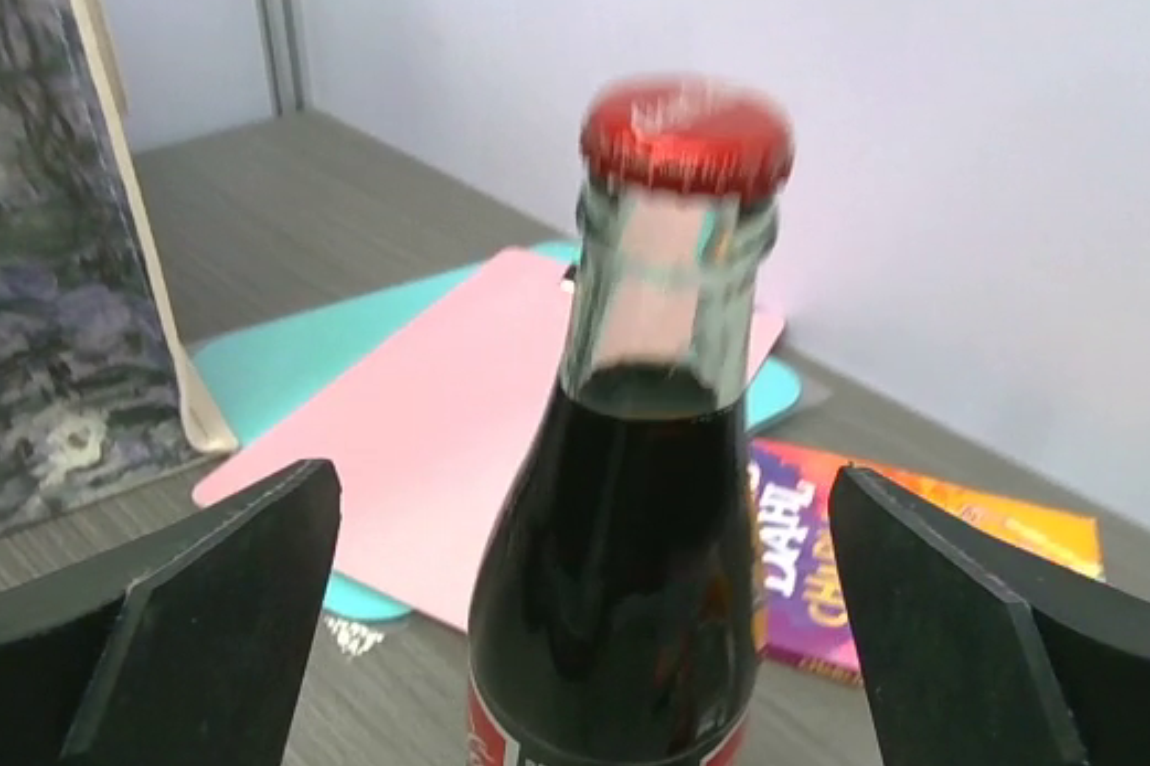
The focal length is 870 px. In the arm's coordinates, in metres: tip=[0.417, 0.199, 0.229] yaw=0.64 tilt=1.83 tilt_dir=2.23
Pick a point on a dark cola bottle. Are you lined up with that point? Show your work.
Dark cola bottle: at (619, 610)
Where the gripper would land, going straight down: (578, 491)
Error right in the image ≈ 0.008 m
Error up in the image ≈ -0.015 m
Image right, in the arm's axes = (cos(yaw), sin(yaw)) = (cos(0.64), sin(0.64)) = (0.802, 0.597)
Image up, in the arm's axes = (-sin(yaw), cos(yaw)) = (-0.597, 0.802)
Move = error right × image right + error up × image up = 0.008 × (0.802, 0.597) + (-0.015) × (-0.597, 0.802) = (0.015, -0.007) m
New position = tip + move = (0.417, 0.199) + (0.015, -0.007) = (0.432, 0.192) m
Distance to move = √(0.015² + (-0.007)²) = 0.017 m
Lined up (within 0.02 m)? 0.017 < 0.02, so yes
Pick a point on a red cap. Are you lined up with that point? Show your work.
Red cap: at (676, 133)
Where the gripper would land, going straight down: (578, 491)
Error right in the image ≈ 0.007 m
Error up in the image ≈ -0.006 m (measured in the arm's xy plane; from this camera angle, the point appears above the landing spot)
Image right, in the arm's axes = (cos(yaw), sin(yaw)) = (cos(0.64), sin(0.64)) = (0.802, 0.597)
Image up, in the arm's axes = (-sin(yaw), cos(yaw)) = (-0.597, 0.802)
Move = error right × image right + error up × image up = 0.007 × (0.802, 0.597) + (-0.006) × (-0.597, 0.802) = (0.009, -0.001) m
New position = tip + move = (0.417, 0.199) + (0.009, -0.001) = (0.426, 0.198) m
Distance to move = √(0.009² + (-0.001)²) = 0.009 m
Lined up (within 0.02 m)? 0.009 < 0.02, so yes
